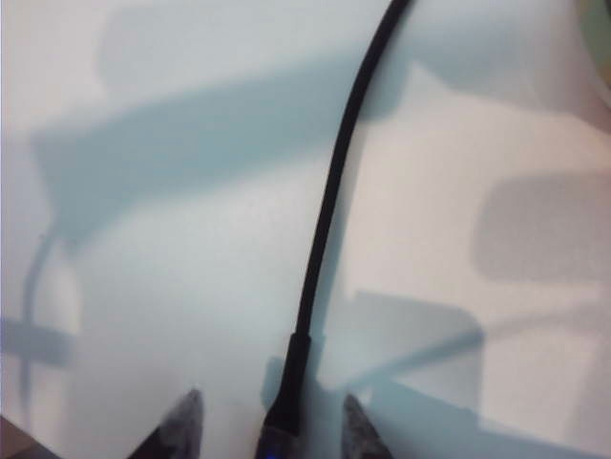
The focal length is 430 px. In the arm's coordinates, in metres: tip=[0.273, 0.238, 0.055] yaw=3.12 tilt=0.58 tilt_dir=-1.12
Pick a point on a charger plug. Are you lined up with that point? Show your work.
Charger plug: pixel (277, 434)
Spot straight below the gripper: (300, 365)
Gap right in the picture: about -0.005 m
Gap up in the picture: about -0.018 m
Picture right, in the arm's axes = (cos(yaw), sin(yaw)) = (cos(3.12), sin(3.12)) = (-1.000, 0.022)
Picture up, in the arm's axes = (-sin(yaw), cos(yaw)) = (-0.022, -1.000)
Move = gap right * picture right + gap up * picture up = -0.005 * (-1.000, 0.022) + (-0.018) * (-0.022, -1.000) = (0.005, 0.018) m
New position = tip + move = (0.273, 0.238) + (0.005, 0.018) = (0.278, 0.256) m
Length of the move = sqrt(0.005^2 + 0.018^2) = 0.019 m
Lined up (within 0.02 m)? 0.019 < 0.02, so yes
